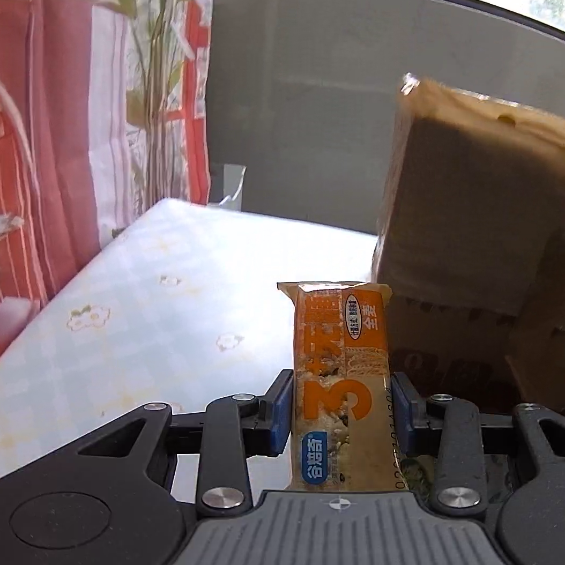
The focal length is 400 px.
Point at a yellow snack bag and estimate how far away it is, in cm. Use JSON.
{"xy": [343, 437], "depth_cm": 11.9}
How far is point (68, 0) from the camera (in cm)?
26.4
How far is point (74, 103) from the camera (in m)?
0.347
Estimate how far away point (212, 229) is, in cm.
50.1
